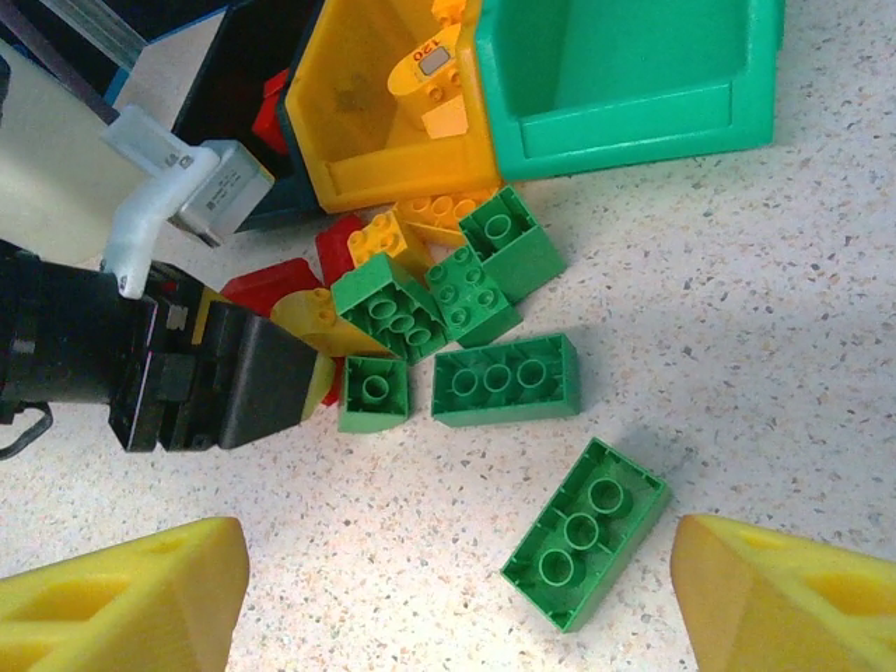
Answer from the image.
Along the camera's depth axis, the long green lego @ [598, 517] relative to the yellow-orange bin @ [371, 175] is closer.
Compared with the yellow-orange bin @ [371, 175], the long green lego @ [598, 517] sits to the right in the photo.
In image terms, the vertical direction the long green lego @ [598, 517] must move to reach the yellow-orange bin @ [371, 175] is up.
